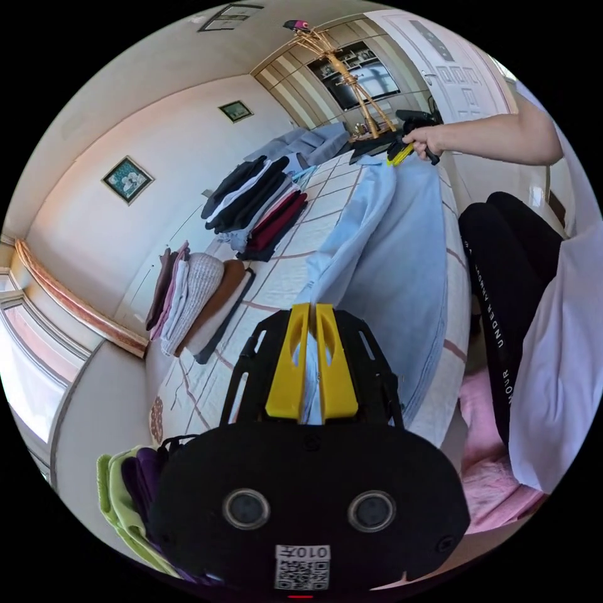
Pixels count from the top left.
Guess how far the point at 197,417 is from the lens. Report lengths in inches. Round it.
21 in from the camera.
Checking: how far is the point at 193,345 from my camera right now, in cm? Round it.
It's roughly 61 cm from the lens.
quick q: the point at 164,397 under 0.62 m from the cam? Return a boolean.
False
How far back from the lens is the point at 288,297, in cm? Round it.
About 56 cm.
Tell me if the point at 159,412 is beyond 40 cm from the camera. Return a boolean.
True
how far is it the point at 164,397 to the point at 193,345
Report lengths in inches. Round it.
roughly 24 in
